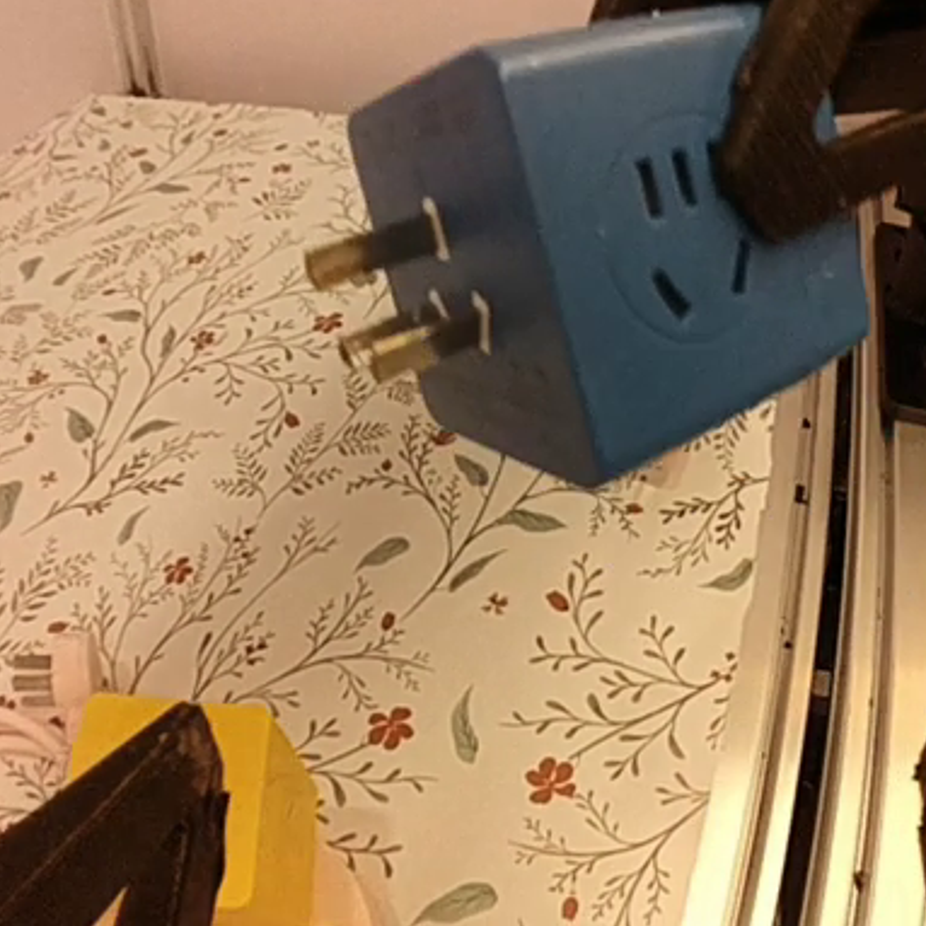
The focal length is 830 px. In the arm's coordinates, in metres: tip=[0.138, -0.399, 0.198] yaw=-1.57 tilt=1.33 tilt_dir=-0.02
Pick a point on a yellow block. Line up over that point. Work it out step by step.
Yellow block: pixel (271, 815)
Spot straight below the gripper: below the picture
Gap right in the picture ≈ -0.072 m
Gap up in the picture ≈ 0.025 m
Picture right, in the arm's axes = (cos(yaw), sin(yaw)) = (cos(-1.57), sin(-1.57)) = (0.001, -1.000)
Picture up, in the arm's axes = (-sin(yaw), cos(yaw)) = (1.000, 0.001)
Move = gap right * picture right + gap up * picture up = -0.072 * (0.001, -1.000) + 0.025 * (1.000, 0.001) = (0.025, 0.072) m
Target = tip + move = (0.138, -0.399) + (0.025, 0.072) = (0.163, -0.327) m
Length of the move = sqrt(0.025^2 + 0.072^2) = 0.076 m
Lined up before moving (within 0.02 m)? 0.076 >= 0.02, so no
